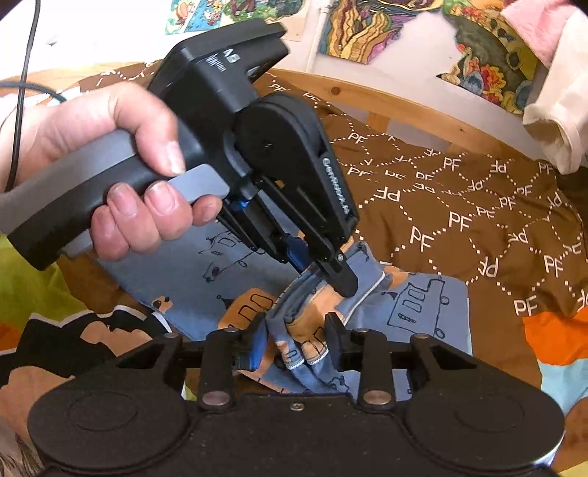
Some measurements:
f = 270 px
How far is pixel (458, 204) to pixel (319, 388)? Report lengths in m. 0.317 meters or so.
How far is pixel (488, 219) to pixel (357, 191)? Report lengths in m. 0.199 meters or so.
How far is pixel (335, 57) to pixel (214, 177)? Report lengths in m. 0.602 meters or so.
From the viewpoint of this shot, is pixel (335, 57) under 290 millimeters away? No.
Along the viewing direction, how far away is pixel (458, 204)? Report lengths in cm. Estimated at 33.4 centimeters.
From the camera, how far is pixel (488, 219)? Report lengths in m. Maybe 0.321 meters.
